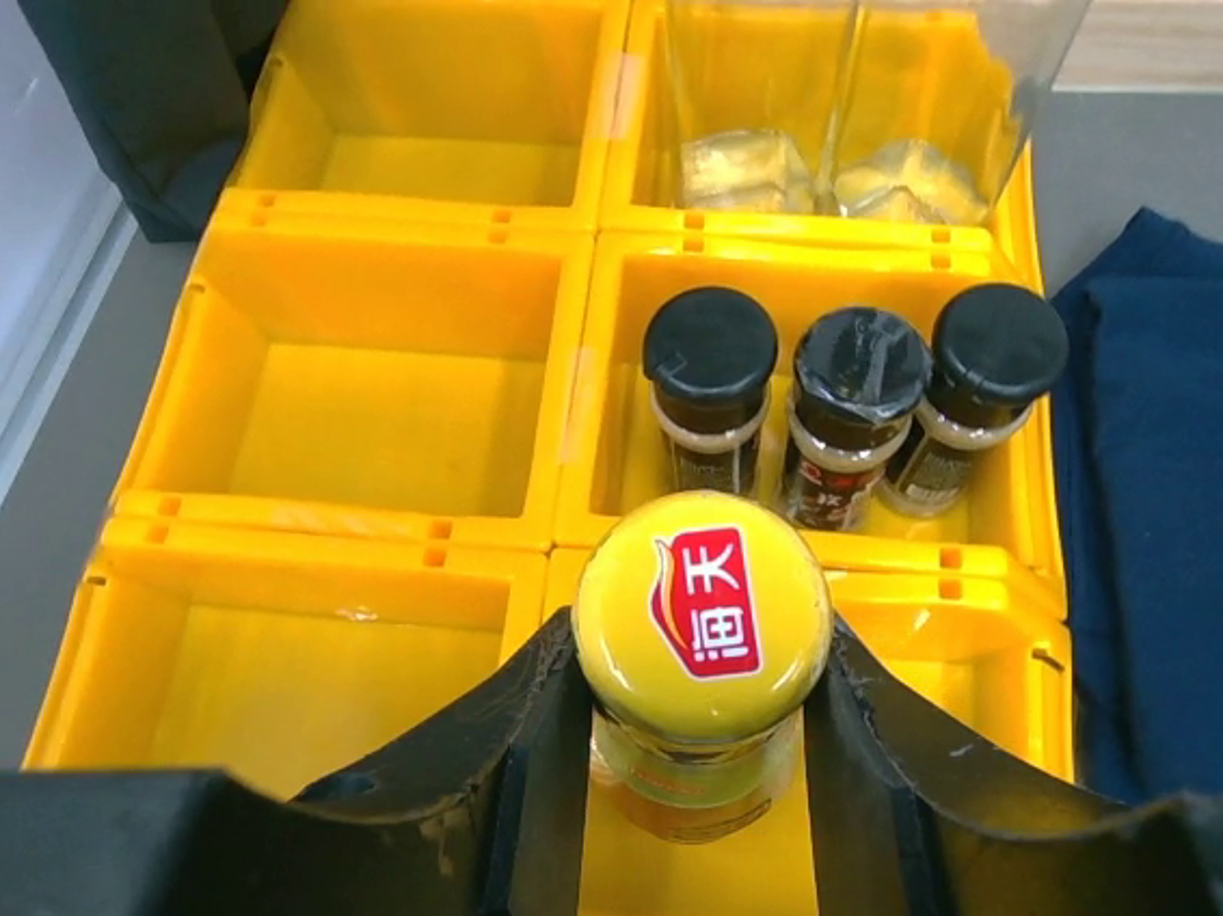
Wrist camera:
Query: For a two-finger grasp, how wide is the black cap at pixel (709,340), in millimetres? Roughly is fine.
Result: Roughly 39 mm
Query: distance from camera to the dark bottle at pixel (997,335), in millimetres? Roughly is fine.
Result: Roughly 252 mm
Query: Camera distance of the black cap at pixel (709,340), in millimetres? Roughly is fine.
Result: Roughly 251 mm
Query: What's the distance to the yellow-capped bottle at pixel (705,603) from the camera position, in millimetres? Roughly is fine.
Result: Roughly 105 mm
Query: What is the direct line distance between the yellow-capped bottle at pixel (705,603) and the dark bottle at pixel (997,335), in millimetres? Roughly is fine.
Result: Roughly 184 mm
